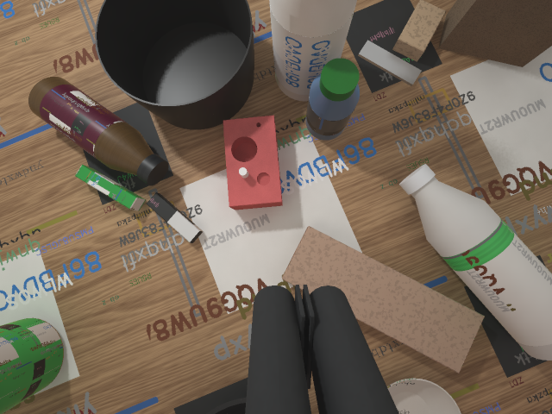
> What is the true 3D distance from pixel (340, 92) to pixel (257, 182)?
about 11.0 cm
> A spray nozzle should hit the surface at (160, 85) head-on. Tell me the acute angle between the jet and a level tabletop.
about 90°
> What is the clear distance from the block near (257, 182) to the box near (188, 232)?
about 4.0 cm
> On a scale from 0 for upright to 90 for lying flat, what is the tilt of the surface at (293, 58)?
about 0°
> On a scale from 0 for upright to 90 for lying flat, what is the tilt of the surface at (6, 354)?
about 0°
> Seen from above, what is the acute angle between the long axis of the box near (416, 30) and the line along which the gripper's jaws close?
about 61°
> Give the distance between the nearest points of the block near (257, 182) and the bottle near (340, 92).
about 3.3 cm
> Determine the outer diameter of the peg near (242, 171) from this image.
about 0.8 cm
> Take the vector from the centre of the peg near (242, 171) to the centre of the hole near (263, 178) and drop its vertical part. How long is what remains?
about 1.9 cm
